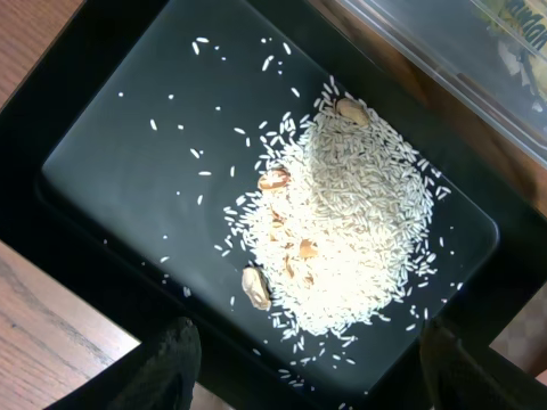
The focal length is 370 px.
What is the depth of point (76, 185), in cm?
21.9
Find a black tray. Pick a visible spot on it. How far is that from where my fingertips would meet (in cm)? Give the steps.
Where the fingertips would meet: at (303, 337), depth ≈ 9.5 cm
Black tray: at (84, 214), depth ≈ 22.1 cm
Ahead = object depth - fingertip depth = 22.1 - 9.5 = 12.6 cm
Right of the fingertips ≈ -13.3 cm
Down from the fingertips ≈ -2.9 cm
Total distance = √(ahead² + right² + down²) = √(12.6² + (-13.3)² + (-2.9)²) = 18.5 cm
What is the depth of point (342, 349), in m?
0.240
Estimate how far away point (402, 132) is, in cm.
22.2
